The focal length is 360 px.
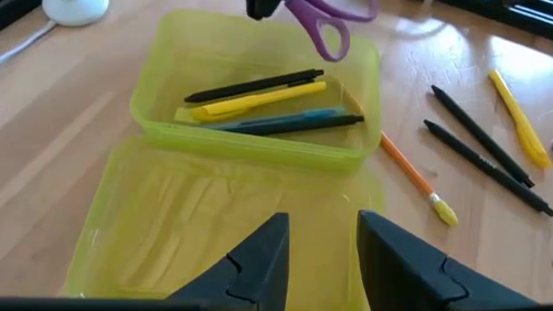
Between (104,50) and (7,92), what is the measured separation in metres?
0.101

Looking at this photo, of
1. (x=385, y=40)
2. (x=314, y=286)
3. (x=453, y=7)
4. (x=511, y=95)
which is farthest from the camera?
(x=453, y=7)

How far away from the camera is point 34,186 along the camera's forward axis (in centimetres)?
29.3

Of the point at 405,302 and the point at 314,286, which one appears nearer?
the point at 405,302

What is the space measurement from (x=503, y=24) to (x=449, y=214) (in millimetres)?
356

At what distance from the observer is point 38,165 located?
0.305 metres

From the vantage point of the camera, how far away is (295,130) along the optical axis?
13.88 inches

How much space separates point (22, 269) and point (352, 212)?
0.846 ft

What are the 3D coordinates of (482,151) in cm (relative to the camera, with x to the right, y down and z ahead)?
(21.5, -0.4, 36.7)

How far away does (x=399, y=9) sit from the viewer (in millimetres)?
505

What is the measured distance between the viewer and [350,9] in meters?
0.493

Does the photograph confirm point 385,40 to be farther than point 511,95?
Yes

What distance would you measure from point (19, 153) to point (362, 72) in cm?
33.8

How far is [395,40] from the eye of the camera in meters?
0.462

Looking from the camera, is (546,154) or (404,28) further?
(404,28)

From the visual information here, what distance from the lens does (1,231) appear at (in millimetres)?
270

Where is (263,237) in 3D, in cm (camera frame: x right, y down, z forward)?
(-0.3, 2.0, 8.5)

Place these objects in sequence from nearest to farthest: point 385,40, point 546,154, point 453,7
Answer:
point 546,154
point 385,40
point 453,7

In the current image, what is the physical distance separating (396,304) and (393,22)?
1.573ft

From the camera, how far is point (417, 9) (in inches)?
20.07

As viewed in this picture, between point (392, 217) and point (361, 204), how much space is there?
0.029 m

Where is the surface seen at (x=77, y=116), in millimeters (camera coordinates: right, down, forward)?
(-187, -37, 339)

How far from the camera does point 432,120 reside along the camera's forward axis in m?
0.386
